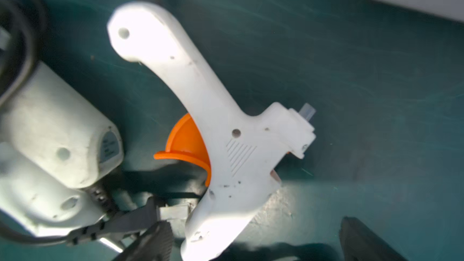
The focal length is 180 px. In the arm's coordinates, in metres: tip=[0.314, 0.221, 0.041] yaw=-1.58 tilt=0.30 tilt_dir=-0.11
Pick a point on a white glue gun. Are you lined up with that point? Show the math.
White glue gun: pixel (247, 142)
Going straight down, the gripper lands at: (259, 207)
Error right in the image: about -0.008 m
Error up in the image: about 0.047 m
Image right, in the arm's axes = (cos(yaw), sin(yaw)) = (cos(-1.58), sin(-1.58)) = (-0.009, -1.000)
Image up, in the arm's axes = (-sin(yaw), cos(yaw)) = (1.000, -0.009)
Move = error right * image right + error up * image up = -0.008 * (-0.009, -1.000) + 0.047 * (1.000, -0.009) = (0.047, 0.008) m
Target = tip + move = (0.314, 0.221) + (0.047, 0.008) = (0.361, 0.229) m
Length of the move = sqrt(0.047^2 + 0.008^2) = 0.048 m
Lined up (within 0.02 m)? 0.048 >= 0.02, so no
